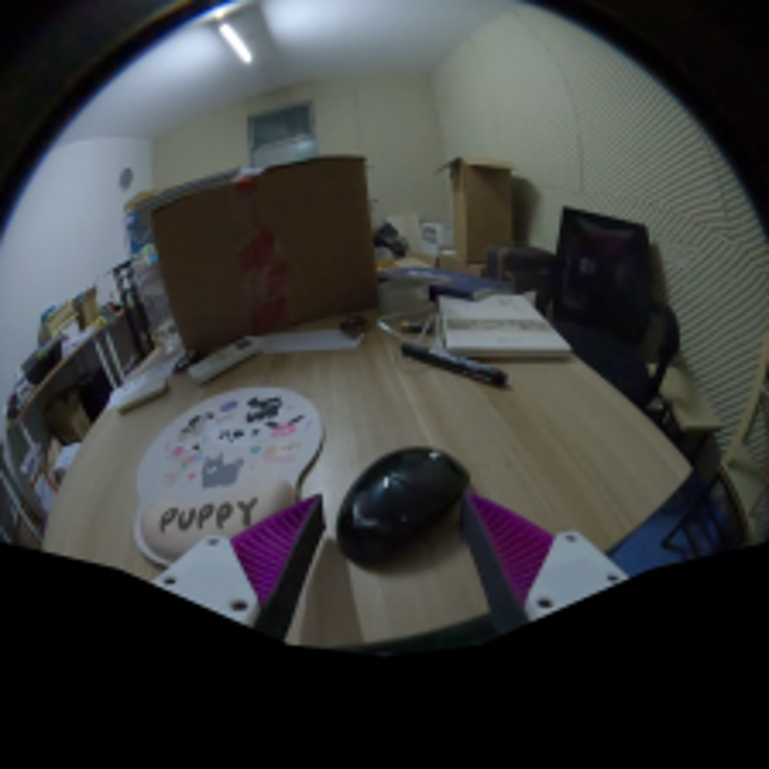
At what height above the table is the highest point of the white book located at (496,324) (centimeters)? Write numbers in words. Two centimetres
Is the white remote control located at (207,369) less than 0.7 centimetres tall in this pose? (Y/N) N
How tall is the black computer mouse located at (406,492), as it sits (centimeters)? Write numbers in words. Three centimetres
